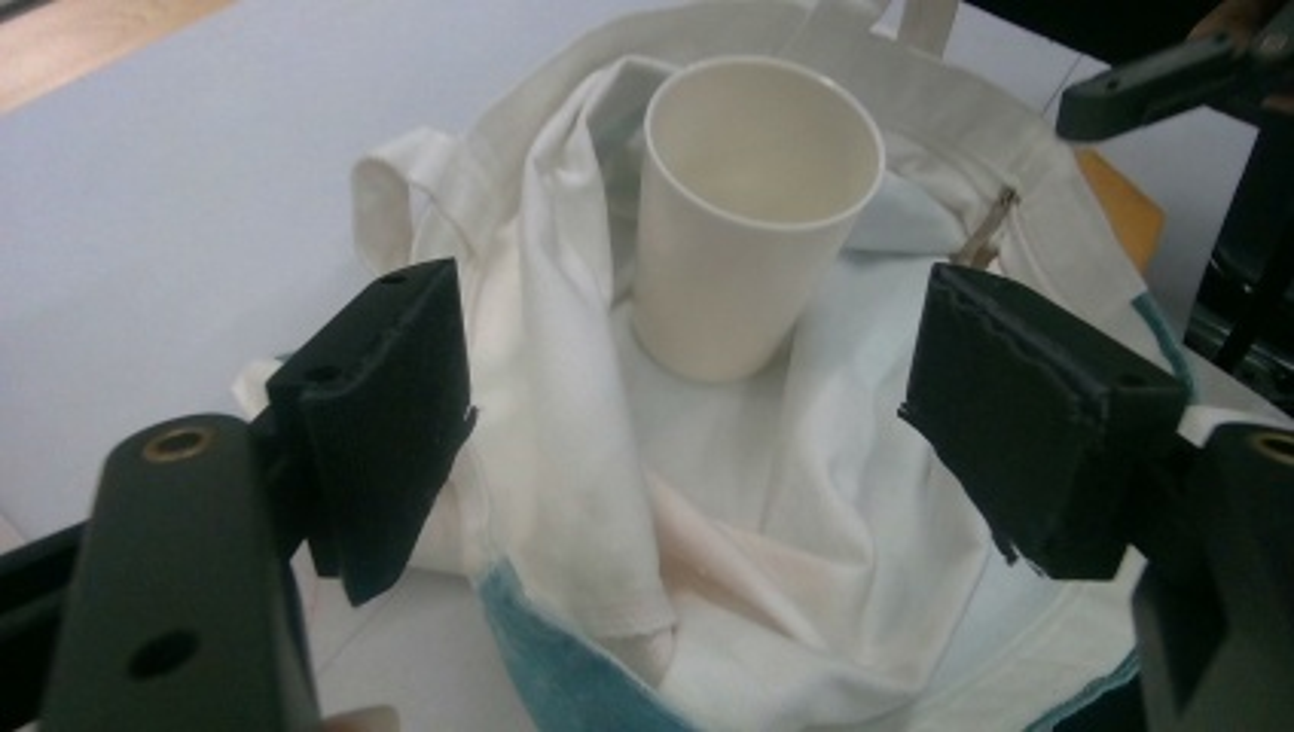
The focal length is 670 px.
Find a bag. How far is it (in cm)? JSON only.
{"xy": [715, 541], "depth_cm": 18.9}
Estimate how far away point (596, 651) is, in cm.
14.1
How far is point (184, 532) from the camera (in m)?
0.059
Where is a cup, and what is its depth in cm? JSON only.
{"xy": [767, 150], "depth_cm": 25.2}
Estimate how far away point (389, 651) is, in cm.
21.2
